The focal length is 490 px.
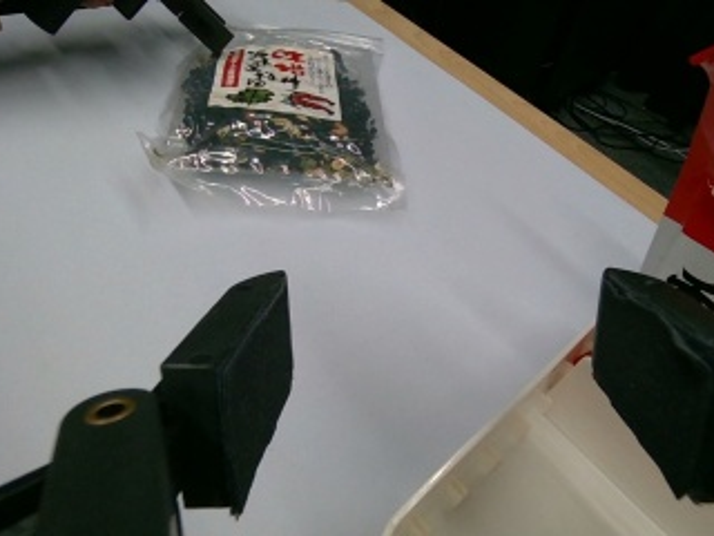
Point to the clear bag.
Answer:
(273,110)

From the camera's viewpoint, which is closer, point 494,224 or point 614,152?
point 494,224

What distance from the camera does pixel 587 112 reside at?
1793 mm

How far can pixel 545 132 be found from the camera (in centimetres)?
48.5

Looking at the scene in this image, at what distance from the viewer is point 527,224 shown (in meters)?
0.37

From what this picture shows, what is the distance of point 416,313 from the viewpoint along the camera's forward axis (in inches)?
12.01

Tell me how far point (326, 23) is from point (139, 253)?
366 mm

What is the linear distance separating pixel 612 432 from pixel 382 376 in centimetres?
12.2

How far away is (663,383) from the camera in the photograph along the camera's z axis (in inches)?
2.85

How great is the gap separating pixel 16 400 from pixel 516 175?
14.58 inches

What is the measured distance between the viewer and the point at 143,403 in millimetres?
67

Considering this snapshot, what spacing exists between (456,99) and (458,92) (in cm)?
1.4

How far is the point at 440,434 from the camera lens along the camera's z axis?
256 millimetres

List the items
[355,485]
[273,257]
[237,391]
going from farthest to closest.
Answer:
[273,257] > [355,485] > [237,391]

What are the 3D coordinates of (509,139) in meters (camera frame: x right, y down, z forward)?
(0.143, -0.120, 0.442)

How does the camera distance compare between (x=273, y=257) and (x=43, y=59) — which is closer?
(x=273, y=257)

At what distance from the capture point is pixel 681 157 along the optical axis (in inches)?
66.46

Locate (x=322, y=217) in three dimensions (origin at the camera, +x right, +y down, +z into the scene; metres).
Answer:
(-0.024, -0.036, 0.350)
